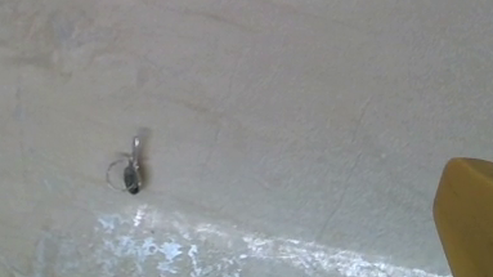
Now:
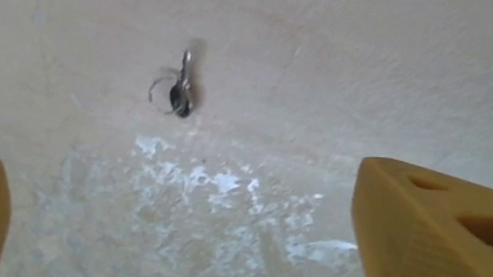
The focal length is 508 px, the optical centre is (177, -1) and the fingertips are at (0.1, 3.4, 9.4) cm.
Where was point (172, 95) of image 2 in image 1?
[126, 175]
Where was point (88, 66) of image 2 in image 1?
[58, 154]
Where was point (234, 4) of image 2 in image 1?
[171, 98]
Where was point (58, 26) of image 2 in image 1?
[35, 121]
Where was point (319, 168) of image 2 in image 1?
[242, 231]
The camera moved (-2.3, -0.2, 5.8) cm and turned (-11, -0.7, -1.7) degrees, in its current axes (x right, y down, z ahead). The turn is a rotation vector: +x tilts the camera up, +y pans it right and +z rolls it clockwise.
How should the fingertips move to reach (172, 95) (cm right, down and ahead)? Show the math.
Same point in image 1: (126, 175)
Lens distortion: small
Without the rotation = (126, 175) rotated by (11, 0.7, 1.7) degrees = (131, 70)
Shift in x = 131 - 172 = -41 px
Pixels from centre = 131 - 177 = -46 px
Depth = (focal length · move right - pixels from centre · move ahead) / shift = (508 · (-2.3) - (-46) · 5.8) / (-41) = (-1168.4 - (-266.8)) / (-41) = -901.6 / (-41) = 22.0 cm
Right of the camera = (x - centre x) · depth / focal length = (172 - 177) · 22.0 / 508 = -0.2 cm
Down from the camera = (y - centre y) · depth / focal length = (95 - (-1)) · 22.0 / 508 = 4.2 cm
From the fingertips = (right, down, depth) - fingertips = (-0.2, 4.2, 22.0) - (0.1, 3.4, 9.4) = (-0.3, 0.8, 12.6) cm
Between the fingers? no
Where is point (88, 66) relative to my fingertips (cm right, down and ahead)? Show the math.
Same point in image 1: (58, 154)
Lens distortion: small
Without the rotation = (58, 154) rotated by (11, 0.7, 1.7) degrees = (66, 49)
Shift in x = 66 - 88 = -22 px
Pixels from centre = 66 - 177 = -111 px
Depth = (focal length · move right - pixels from centre · move ahead) / shift = (508 · (-2.3) - (-111) · 5.8) / (-22) = (-1168.4 - (-643.8)) / (-22) = -524.6 / (-22) = 23.8 cm
Right of the camera = (x - centre x) · depth / focal length = (88 - 177) · 23.8 / 508 = -4.2 cm
Down from the camera = (y - centre y) · depth / focal length = (66 - (-1)) · 23.8 / 508 = 3.1 cm
From the fingertips = (right, down, depth) - fingertips = (-4.2, 3.1, 23.8) - (0.1, 3.4, 9.4) = (-4.3, -0.3, 14.4) cm
Between the fingers? no
